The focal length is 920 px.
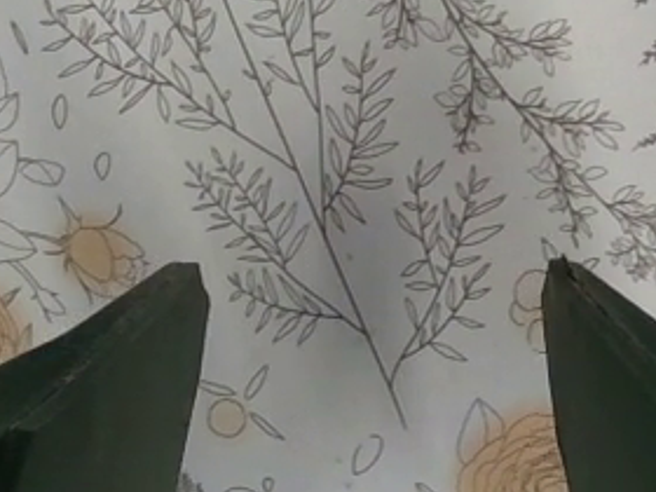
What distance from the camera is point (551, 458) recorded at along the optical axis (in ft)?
0.70

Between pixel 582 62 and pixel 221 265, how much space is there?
9.2 cm

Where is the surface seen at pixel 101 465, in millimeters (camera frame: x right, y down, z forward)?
(-23, 22, 99)

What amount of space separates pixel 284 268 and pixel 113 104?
5.3 centimetres

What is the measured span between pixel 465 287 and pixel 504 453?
40 millimetres

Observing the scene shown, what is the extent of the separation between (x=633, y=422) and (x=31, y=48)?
162 millimetres

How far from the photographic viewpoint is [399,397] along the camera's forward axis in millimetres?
214

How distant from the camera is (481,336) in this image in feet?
0.68

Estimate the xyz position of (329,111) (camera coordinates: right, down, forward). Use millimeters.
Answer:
(0, -30, 202)

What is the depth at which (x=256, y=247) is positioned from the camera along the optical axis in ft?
0.69

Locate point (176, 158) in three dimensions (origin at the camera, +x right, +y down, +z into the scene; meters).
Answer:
(-0.034, -0.020, 0.209)

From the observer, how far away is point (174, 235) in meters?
0.21

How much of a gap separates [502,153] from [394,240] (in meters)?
0.03

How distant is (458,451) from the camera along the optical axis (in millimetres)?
215

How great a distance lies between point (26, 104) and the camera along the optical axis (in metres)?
0.21

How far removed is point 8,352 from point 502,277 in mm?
117

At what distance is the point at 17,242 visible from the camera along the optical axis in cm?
21.8

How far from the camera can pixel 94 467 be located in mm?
97
